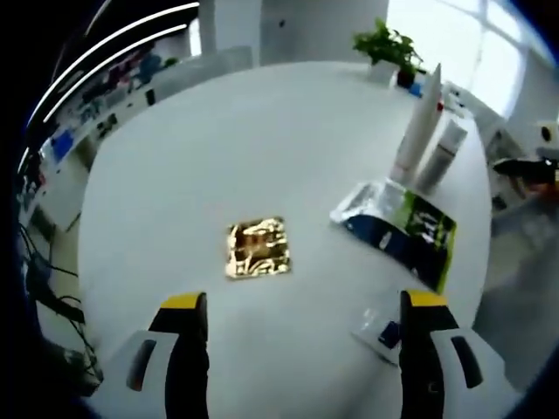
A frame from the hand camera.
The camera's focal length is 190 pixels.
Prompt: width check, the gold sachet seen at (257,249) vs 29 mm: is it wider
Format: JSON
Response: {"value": true}

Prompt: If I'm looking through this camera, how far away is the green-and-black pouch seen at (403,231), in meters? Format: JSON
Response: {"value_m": 0.187}

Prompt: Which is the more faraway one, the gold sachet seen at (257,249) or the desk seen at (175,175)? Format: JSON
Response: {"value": "desk"}

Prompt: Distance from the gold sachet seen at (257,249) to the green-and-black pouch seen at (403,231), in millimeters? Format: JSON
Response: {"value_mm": 162}

